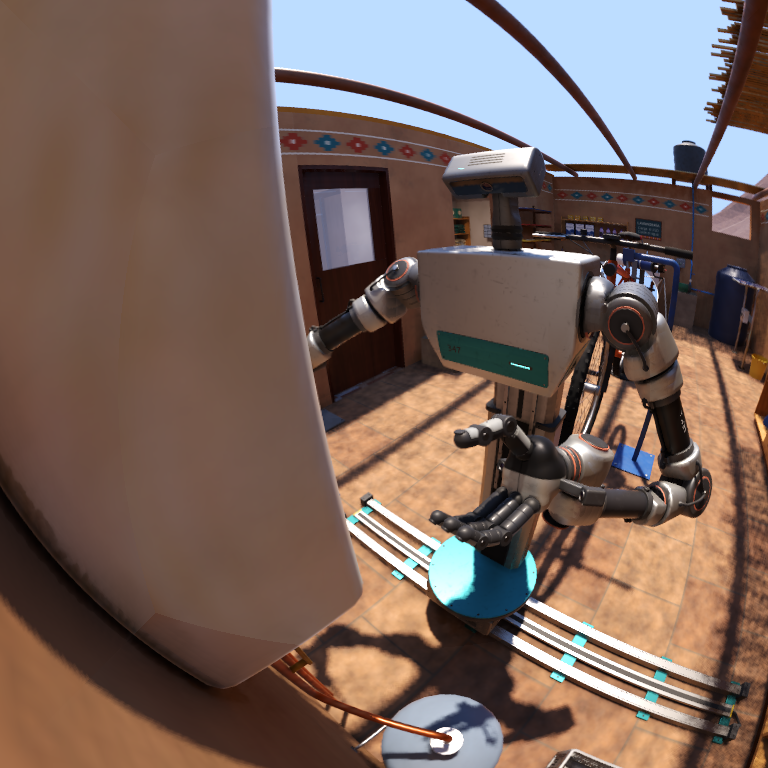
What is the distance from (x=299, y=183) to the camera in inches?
86.36

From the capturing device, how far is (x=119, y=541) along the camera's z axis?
4.83 inches

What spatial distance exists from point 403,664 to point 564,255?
1.446 meters

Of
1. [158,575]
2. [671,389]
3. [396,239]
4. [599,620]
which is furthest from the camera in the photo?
[396,239]

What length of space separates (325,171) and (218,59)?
283.9cm

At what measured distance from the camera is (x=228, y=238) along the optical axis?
132 millimetres

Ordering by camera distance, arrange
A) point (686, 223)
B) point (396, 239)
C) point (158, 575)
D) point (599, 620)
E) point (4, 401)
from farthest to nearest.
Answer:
point (686, 223), point (396, 239), point (599, 620), point (158, 575), point (4, 401)

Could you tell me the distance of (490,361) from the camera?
2.190ft

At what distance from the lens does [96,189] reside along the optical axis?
0.084m

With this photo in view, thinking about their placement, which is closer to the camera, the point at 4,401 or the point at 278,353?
the point at 4,401

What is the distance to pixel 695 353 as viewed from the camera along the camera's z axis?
323.8 centimetres

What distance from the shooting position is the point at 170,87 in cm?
8.5

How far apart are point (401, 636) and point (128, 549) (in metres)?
1.404

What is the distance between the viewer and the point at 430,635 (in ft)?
3.678

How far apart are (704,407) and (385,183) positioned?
3717 millimetres

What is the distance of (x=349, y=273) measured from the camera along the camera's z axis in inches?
113.38

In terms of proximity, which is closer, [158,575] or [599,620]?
[158,575]

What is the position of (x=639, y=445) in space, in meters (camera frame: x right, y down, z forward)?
(1.682, 0.405, 1.762)

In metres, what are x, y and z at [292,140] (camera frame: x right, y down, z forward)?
(-0.687, -1.827, 2.020)

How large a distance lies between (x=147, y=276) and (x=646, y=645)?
179.9 centimetres

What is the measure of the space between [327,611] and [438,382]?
300.5cm

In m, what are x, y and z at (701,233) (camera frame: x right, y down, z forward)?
(5.473, -2.594, 3.574)

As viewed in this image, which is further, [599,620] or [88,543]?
[599,620]
